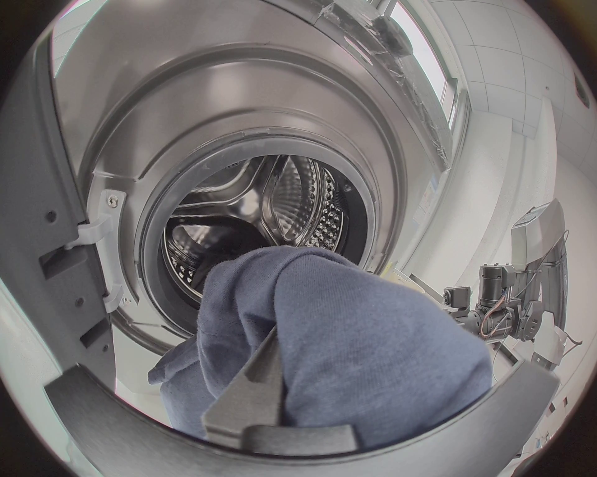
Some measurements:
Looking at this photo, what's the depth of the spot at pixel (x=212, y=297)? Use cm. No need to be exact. 8
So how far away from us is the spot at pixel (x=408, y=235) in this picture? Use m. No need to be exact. 0.31
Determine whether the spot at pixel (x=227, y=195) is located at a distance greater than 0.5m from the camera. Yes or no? no
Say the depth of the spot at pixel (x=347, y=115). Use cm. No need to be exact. 14
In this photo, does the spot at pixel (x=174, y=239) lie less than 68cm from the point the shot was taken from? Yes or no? yes
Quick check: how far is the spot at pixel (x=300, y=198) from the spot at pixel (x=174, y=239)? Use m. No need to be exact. 0.40
